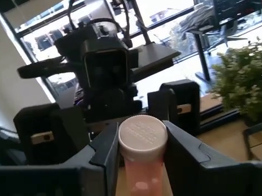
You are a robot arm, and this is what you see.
Depth estimate for the salmon-red bottle near 141,144, please. Answer in m.
Answer:
0.09
Okay, how far behind the spot at 107,47 does the spot at 46,26 sit in m?
Answer:
2.68
How far from the camera would you say the spot at 156,71 is in m?
Answer:
0.84
depth of the spot at 27,69
Answer in m.
Answer:
0.24
Using depth, how far is the salmon-red bottle near 141,144 from the spot at 38,25 in m?
Answer:
3.37
The spot at 38,25 is how far from the camera in m?
Answer:
2.84
